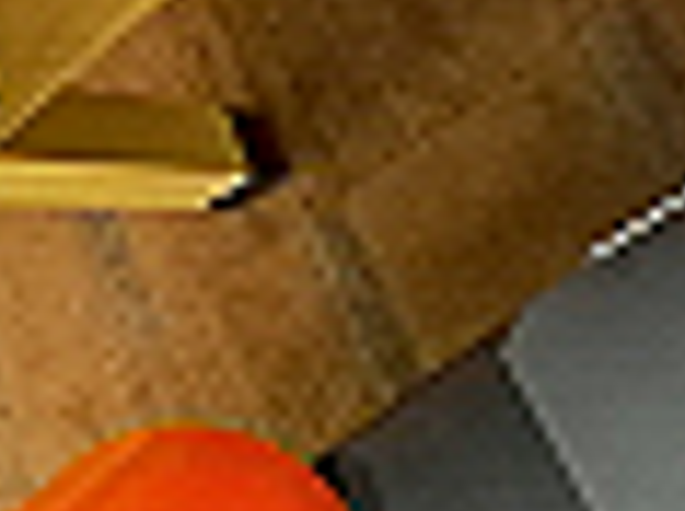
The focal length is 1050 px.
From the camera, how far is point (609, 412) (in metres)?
0.586

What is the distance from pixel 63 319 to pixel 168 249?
213 millimetres

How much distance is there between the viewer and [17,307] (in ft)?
4.443

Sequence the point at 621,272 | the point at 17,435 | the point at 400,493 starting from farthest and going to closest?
the point at 17,435, the point at 400,493, the point at 621,272

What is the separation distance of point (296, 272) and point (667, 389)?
55.2 cm

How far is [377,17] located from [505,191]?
0.208 meters

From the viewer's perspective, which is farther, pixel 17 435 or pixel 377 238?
pixel 17 435

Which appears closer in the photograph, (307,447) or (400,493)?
(400,493)

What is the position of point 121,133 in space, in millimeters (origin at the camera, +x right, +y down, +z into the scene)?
(-189, -104, 894)

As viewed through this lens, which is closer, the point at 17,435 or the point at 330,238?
the point at 330,238

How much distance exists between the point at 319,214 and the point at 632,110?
12.65 inches

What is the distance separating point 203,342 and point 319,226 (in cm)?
20.8

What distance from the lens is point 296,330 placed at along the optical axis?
1.075m

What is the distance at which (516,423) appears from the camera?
0.663 metres

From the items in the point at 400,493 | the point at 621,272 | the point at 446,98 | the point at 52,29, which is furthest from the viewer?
the point at 446,98

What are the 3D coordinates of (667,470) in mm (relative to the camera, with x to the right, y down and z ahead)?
(169, 113, 564)

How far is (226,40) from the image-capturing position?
3.632ft

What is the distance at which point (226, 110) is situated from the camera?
1.111 metres

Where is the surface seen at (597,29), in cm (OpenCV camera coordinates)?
(20.1, -18.0, 87.3)

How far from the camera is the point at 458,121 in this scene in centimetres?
95.1

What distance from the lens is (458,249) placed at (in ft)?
3.139

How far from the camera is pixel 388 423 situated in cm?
74.4

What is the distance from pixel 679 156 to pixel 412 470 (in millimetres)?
327
